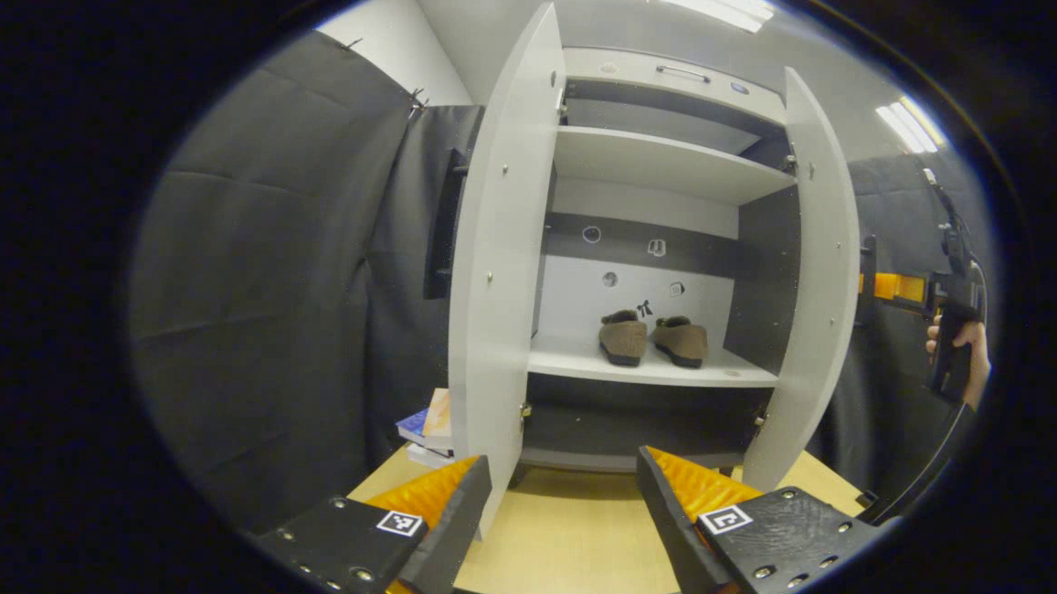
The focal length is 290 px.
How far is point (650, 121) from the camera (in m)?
0.539
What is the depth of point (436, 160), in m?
1.032
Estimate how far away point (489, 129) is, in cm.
18.1
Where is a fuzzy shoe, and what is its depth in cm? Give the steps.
Position in the image: (624, 331)
Opposite edges: (599, 338), (646, 338)
Span in the image = 646 − 599 = 47 px
Real span ≈ 8.9 cm
Distance = focal length × real span ÷ span in the image = 290 × 8.9 ÷ 47 = 54.9 cm
